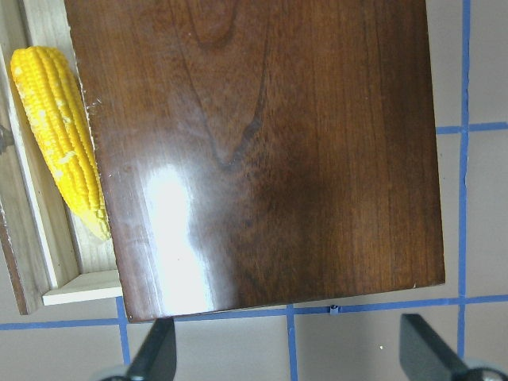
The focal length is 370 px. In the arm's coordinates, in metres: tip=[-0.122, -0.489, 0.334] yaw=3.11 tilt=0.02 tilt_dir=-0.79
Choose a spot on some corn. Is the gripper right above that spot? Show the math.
Corn: pixel (44, 81)
Going straight down, the gripper lands at: (275, 248)
Gap right in the image ≈ -0.193 m
Gap up in the image ≈ 0.140 m
Image right, in the arm's axes = (cos(yaw), sin(yaw)) = (cos(3.11), sin(3.11)) = (-1.000, 0.032)
Image up, in the arm's axes = (-sin(yaw), cos(yaw)) = (-0.032, -1.000)
Move = gap right * image right + gap up * image up = -0.193 * (-1.000, 0.032) + 0.140 * (-0.032, -1.000) = (0.189, -0.146) m
Target = tip + move = (-0.122, -0.489) + (0.189, -0.146) = (0.067, -0.635) m
Distance to move = sqrt(0.189^2 + (-0.146)^2) = 0.239 m
Lined up (within 0.02 m)? 0.239 >= 0.02, so no
